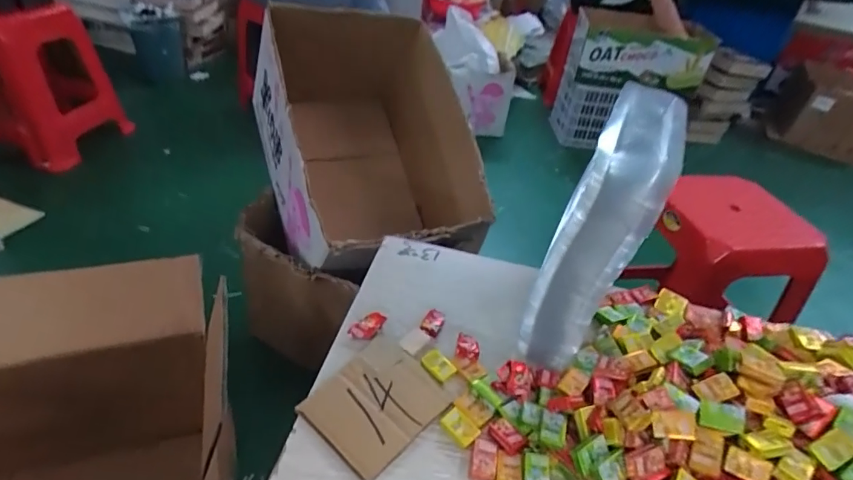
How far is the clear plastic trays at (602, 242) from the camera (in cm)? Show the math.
Edges: (668, 92), (542, 367)
True size ≈ 22.1 cm
Apparent size = √((668 - 542)² + (367 - 92)²) = 302 px
Focal length ≈ 480 px
Depth = focal length · true size / apparent size = 480 · 22.1 / 302 = 35.1 cm
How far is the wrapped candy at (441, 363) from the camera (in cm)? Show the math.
Edges: (425, 352), (450, 377)
True size ≈ 2.8 cm
Apparent size = √((450 - 425)² + (377 - 352)²) = 35 px
Depth = focal length · true size / apparent size = 480 · 2.8 / 35 = 38.4 cm
